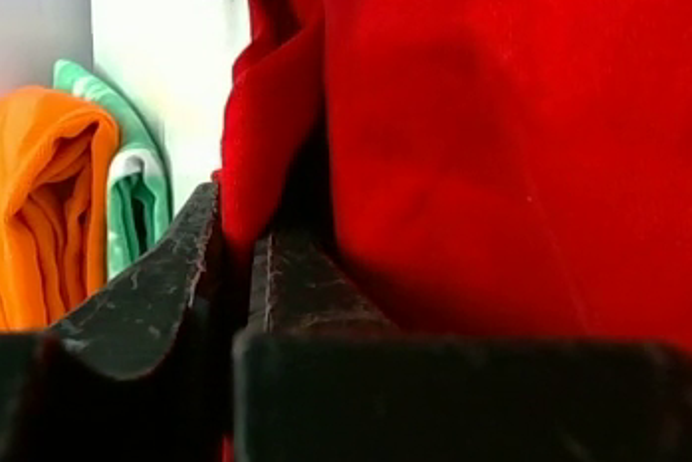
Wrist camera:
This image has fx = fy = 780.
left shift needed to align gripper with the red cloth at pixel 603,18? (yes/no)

No.

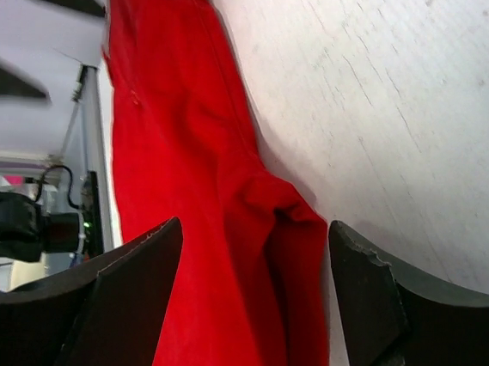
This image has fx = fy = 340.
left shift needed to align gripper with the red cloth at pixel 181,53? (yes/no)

Yes.

